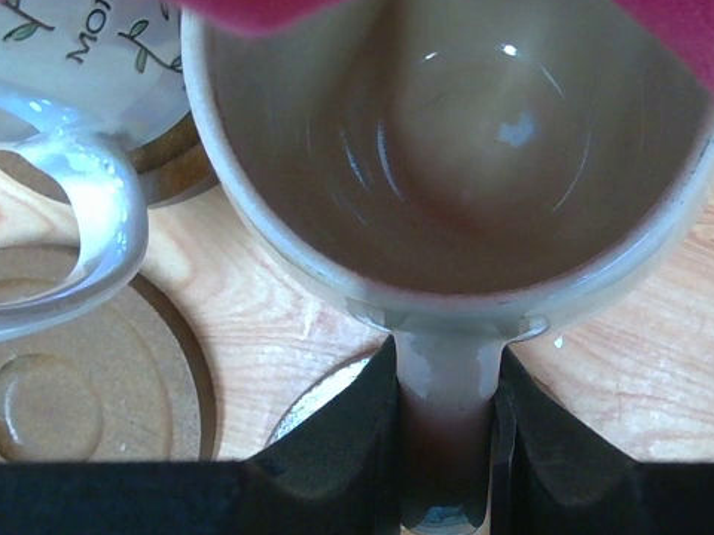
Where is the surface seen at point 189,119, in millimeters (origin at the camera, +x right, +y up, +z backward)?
(-47, 43, -196)

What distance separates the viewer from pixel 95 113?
16.4cm

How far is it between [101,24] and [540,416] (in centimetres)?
11.5

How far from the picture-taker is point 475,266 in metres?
0.132

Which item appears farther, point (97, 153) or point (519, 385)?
point (97, 153)

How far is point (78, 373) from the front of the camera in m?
0.221

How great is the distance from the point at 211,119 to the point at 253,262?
0.114 metres

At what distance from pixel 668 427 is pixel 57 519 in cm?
19.1

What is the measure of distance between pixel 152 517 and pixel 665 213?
7.8 centimetres

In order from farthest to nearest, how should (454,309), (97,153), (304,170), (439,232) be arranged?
(97,153) → (439,232) → (304,170) → (454,309)

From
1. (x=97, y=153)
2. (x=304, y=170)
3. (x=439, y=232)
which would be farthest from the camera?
(x=97, y=153)

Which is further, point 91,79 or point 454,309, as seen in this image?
point 91,79

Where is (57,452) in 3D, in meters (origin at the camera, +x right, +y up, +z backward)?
(-0.096, -0.060, -0.225)

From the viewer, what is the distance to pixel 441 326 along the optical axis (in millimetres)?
98

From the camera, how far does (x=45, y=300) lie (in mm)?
144

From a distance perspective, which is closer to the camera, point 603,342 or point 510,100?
point 510,100

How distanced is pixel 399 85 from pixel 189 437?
0.131 m

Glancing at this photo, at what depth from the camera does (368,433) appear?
89mm

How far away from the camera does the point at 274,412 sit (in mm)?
214

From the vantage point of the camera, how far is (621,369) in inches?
7.38

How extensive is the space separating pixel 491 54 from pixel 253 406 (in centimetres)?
13.4

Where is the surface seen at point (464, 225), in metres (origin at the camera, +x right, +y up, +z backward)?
(0.025, 0.010, -0.144)

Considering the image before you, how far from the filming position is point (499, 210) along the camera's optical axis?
143 millimetres
